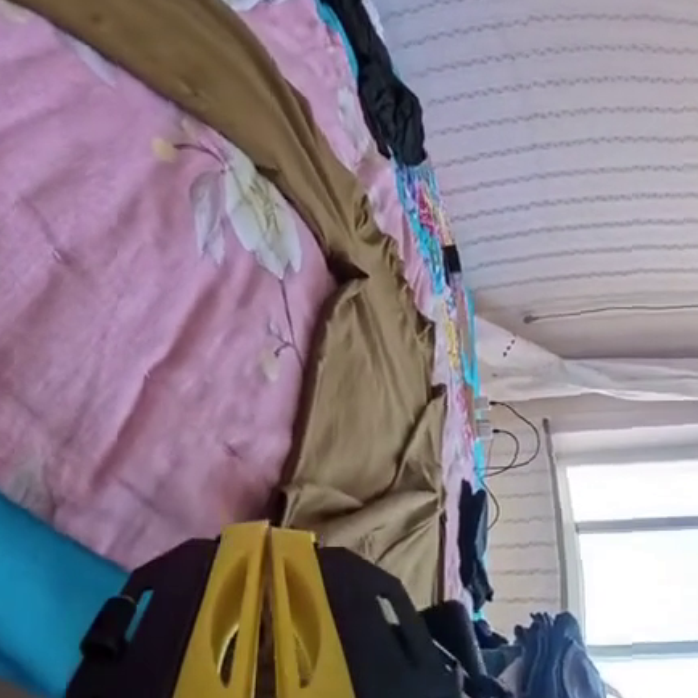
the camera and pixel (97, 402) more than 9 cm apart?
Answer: Yep.
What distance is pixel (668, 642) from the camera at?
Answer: About 150 cm.
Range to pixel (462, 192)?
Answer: About 212 cm.
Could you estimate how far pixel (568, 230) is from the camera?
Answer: About 213 cm.
